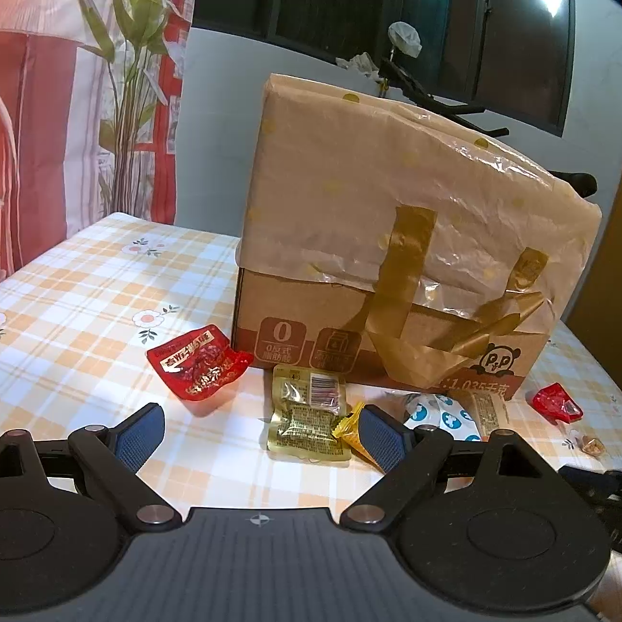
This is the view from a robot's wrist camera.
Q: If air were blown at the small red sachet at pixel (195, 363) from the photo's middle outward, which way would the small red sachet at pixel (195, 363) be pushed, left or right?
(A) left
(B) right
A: (A)
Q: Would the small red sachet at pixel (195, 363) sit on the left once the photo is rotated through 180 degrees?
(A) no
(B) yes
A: (A)
